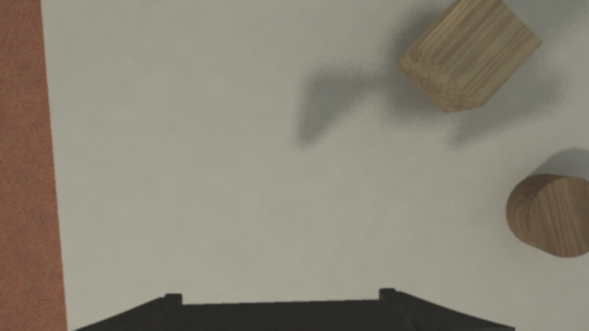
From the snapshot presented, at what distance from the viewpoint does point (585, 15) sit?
274 millimetres

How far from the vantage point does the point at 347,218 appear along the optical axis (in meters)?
0.279

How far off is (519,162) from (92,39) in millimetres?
324

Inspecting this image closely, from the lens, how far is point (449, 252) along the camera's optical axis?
0.927ft

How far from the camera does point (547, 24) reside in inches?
10.77

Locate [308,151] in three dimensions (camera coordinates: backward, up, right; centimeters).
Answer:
(-27.6, 1.0, 1.0)

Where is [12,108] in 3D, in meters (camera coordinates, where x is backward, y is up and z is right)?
(-1.018, 0.154, -0.765)

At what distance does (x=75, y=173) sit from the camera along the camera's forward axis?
10.74 inches

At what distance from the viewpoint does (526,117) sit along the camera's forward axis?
0.278 m

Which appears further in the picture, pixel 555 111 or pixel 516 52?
pixel 555 111

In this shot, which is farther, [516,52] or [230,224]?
[230,224]

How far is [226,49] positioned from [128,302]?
201 mm

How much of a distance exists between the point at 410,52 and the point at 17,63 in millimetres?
1145

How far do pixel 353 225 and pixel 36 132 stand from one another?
1064 mm

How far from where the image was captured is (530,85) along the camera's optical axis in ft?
0.906

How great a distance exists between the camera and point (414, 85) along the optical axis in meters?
0.274

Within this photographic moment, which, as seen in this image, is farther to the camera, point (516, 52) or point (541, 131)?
point (541, 131)
